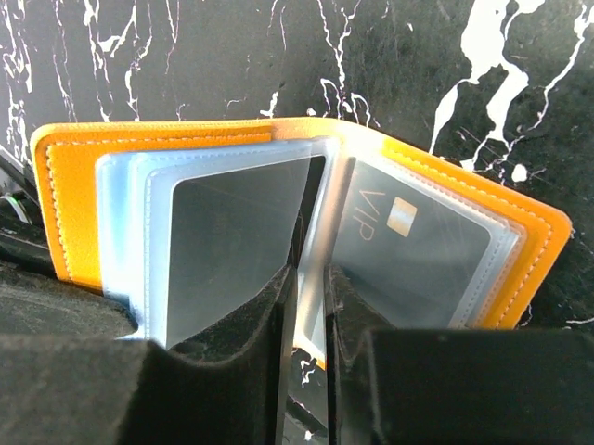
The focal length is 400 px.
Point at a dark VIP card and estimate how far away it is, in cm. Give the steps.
Location: (411, 246)
Endpoints: (340, 223), (466, 289)
Apparent size = sqrt((466 - 340)^2 + (289 - 223)^2) = 142 px
True size: about 4.7 cm
Depth = focal length * true size / apparent size = 400 * 4.7 / 142 = 13.2 cm
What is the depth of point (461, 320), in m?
0.120
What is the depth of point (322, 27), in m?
0.130
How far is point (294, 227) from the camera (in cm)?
14.3
